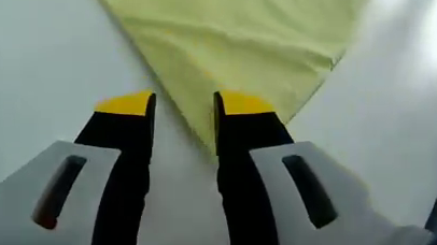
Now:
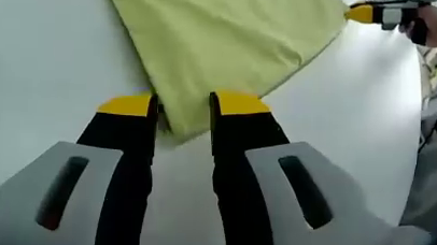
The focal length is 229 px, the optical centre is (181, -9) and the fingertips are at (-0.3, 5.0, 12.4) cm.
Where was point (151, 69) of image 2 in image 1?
[186, 113]
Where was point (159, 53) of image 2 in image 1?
[193, 95]
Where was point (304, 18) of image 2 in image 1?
[328, 13]
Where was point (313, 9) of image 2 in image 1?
out of view
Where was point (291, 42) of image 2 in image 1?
[319, 45]
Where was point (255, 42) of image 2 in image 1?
[286, 58]
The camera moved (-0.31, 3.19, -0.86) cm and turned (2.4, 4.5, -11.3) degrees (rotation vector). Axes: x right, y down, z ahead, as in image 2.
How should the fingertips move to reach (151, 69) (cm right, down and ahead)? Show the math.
In image 1: (186, 113)
Lens distortion: too large to triangulate
Depth by eye ≈ 13.4 cm
Right of the camera ≈ -1.8 cm
Down from the camera ≈ 4.8 cm
Offset = (right, down, depth) - fingertips = (-1.8, 4.8, 13.4) - (-0.3, 5.0, 12.4) = (-1.5, -0.2, 1.0) cm
Between the fingers? maybe
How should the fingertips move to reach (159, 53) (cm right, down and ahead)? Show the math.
In image 1: (193, 95)
Lens distortion: too large to triangulate
Depth by eye ≈ 14.5 cm
Right of the camera = (x - centre x) · depth / focal length = (159 - 181) · 14.5 / 229 = -1.4 cm
Down from the camera = (y - centre y) · depth / focal length = (53 - (-9)) · 14.5 / 229 = 3.9 cm
Offset = (right, down, depth) - fingertips = (-1.4, 3.9, 14.5) - (-0.3, 5.0, 12.4) = (-1.1, -1.1, 2.1) cm
Between the fingers? no
